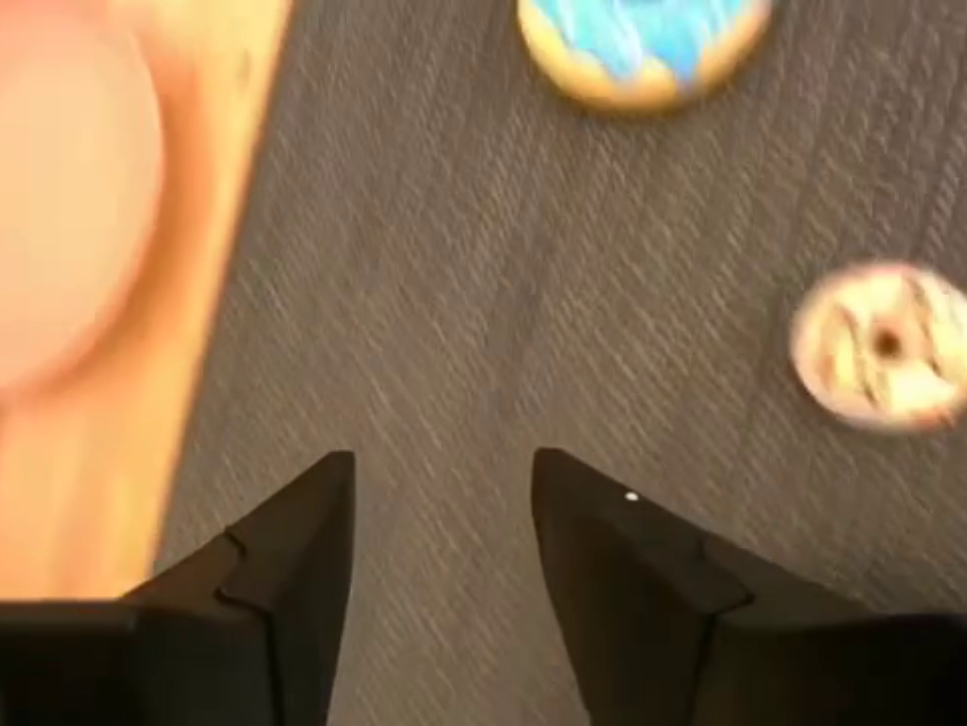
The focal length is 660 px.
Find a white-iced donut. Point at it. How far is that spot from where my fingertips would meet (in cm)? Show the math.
Where the fingertips would meet: pixel (450, 484), depth ≈ 11.0 cm
White-iced donut: pixel (893, 349), depth ≈ 19.6 cm
Ahead = object depth − fingertip depth = 19.6 − 11.0 = 8.6 cm
Right of the fingertips ≈ 14.3 cm
Down from the fingertips ≈ -2.5 cm
Total distance = √(ahead² + right² + down²) = √(8.6² + 14.3² + (-2.5)²) = 16.9 cm
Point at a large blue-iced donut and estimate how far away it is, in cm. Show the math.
Position in the image: (633, 53)
Edges: (532, 54), (746, 54)
Span in pixels = 746 − 532 = 214 px
Real span ≈ 6.8 cm
Depth = focal length × real span / span in pixels = 660 × 6.8 / 214 = 21.0 cm
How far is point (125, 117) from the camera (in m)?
0.283
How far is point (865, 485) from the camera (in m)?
0.210
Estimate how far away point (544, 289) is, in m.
0.240
